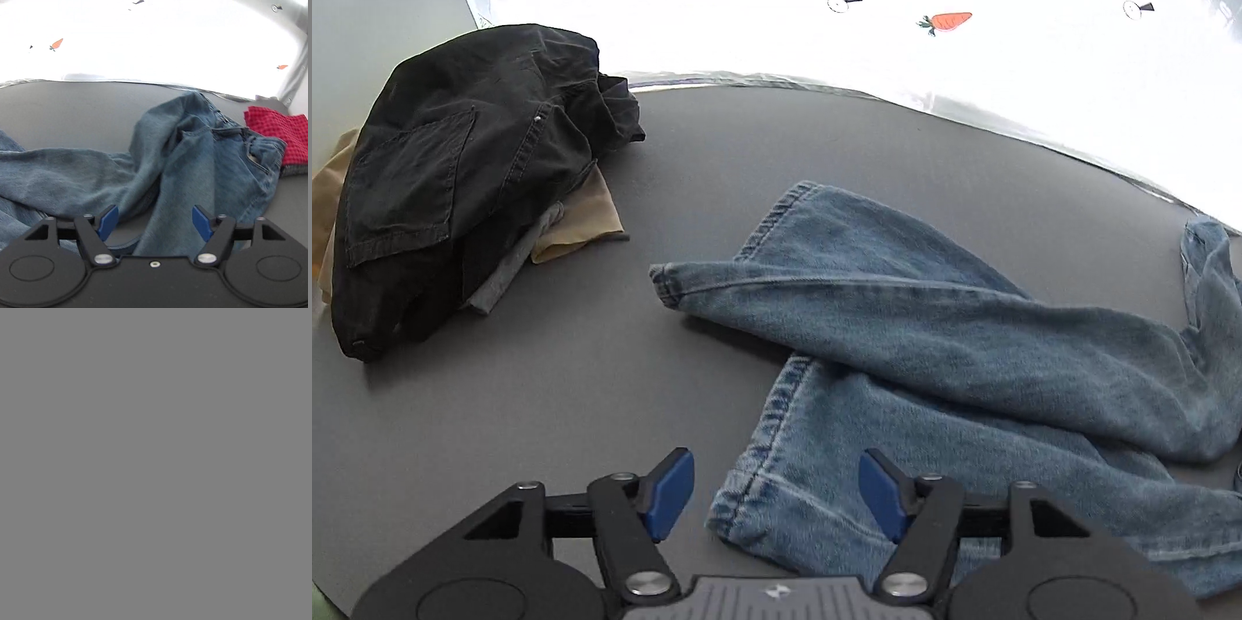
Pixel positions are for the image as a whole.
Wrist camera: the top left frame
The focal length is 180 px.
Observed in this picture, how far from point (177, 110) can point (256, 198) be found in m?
0.242

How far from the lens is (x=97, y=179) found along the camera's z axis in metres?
0.284

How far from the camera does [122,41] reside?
455 millimetres

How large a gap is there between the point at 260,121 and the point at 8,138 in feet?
2.239

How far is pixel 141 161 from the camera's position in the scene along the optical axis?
11.78 inches

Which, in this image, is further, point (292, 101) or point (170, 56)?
point (292, 101)

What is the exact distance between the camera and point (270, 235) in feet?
0.228

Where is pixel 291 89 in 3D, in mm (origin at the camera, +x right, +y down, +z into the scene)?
(595, -296, 558)

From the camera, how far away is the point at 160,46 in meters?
0.478

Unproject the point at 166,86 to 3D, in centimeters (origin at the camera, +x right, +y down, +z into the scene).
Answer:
(4.5, -24.7, 61.3)

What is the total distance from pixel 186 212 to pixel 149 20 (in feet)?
1.646

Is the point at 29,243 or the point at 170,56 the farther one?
the point at 170,56

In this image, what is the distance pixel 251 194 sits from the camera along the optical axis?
0.299 metres

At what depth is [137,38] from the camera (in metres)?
0.449

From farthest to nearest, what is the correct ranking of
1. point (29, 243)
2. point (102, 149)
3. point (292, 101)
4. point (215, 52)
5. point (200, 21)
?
point (292, 101), point (215, 52), point (200, 21), point (102, 149), point (29, 243)

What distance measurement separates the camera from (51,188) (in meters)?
0.245

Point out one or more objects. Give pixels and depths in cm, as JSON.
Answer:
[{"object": "folded red checked cloth", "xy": [286, 137], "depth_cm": 39.4}]

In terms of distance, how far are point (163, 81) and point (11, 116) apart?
1.726ft
